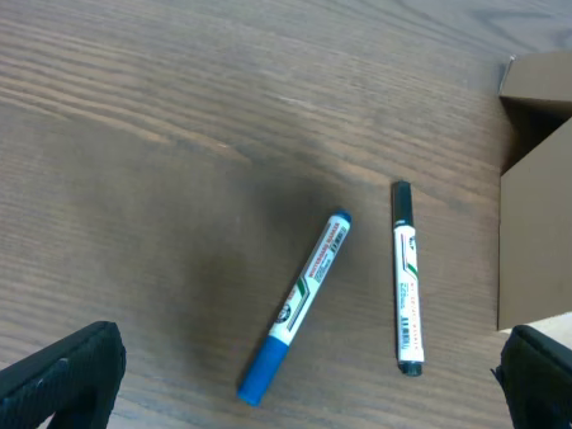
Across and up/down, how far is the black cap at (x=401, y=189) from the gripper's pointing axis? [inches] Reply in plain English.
To line the gripper up with the black cap at (x=401, y=189) in its own frame, it should move 2.8 inches right and 2.4 inches down.
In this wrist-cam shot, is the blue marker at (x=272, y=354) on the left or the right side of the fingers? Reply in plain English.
Compared with the jaws, the blue marker at (x=272, y=354) is off to the left.
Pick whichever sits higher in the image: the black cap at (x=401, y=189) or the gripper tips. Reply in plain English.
In the image, the black cap at (x=401, y=189) appears higher than the gripper tips.
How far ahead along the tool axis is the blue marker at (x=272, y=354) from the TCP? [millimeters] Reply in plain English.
Measured along the approach axis, the fingertips are short of the blue marker at (x=272, y=354) by 111 millimeters.
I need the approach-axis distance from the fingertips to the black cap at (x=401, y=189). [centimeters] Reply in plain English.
Measured along the approach axis, the fingertips are short of the black cap at (x=401, y=189) by 22.0 centimeters.
